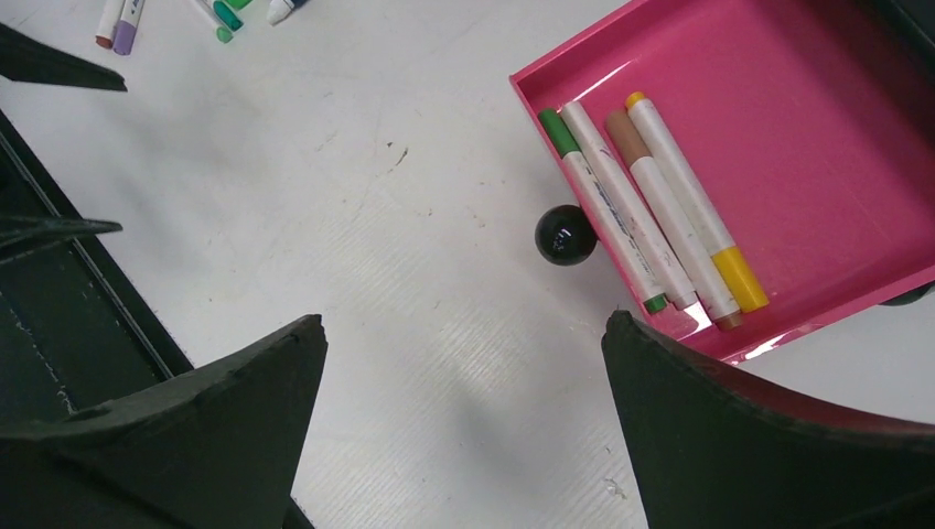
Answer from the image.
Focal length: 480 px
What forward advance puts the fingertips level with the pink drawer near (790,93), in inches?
~5.2 in
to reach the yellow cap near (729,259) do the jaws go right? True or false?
true
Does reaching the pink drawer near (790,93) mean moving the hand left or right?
right
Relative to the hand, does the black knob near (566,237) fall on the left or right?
right
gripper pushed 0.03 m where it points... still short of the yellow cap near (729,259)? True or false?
true
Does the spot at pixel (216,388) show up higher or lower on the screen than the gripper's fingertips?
lower
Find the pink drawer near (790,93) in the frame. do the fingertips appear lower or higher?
lower
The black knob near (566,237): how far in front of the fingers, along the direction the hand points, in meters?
~0.075 m
